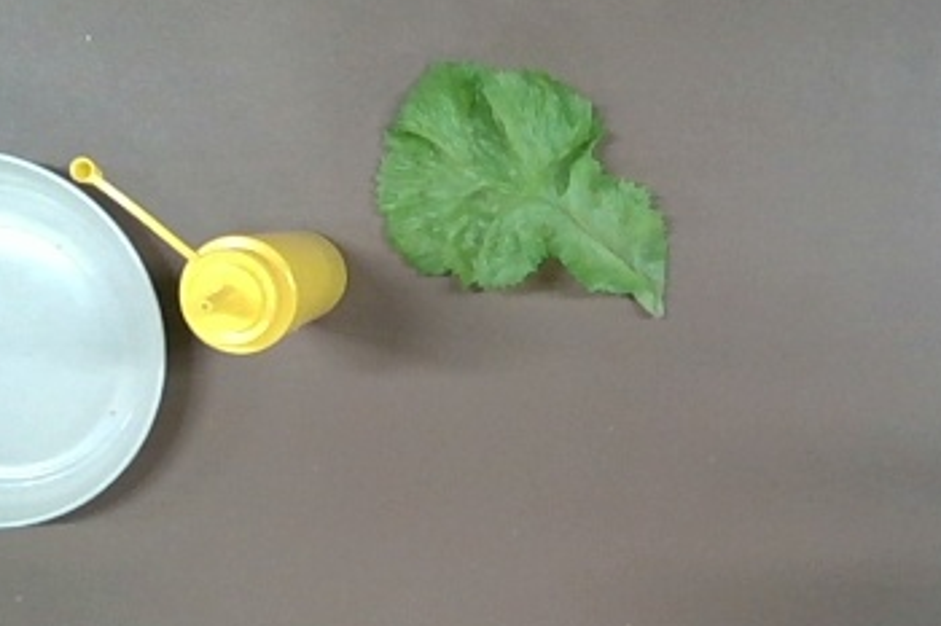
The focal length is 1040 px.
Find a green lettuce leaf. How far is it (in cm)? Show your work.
Pixel: (496, 186)
Edge pixels: (383, 160), (651, 203)
Span in pixels = √((651 - 383)² + (203 - 160)²) = 271 px
Actual span ≈ 14.2 cm
Distance = focal length · actual span / span in pixels = 1040 · 14.2 / 271 = 54.5 cm
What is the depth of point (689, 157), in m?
0.55
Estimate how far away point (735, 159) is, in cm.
54.6
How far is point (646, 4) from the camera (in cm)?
53.4
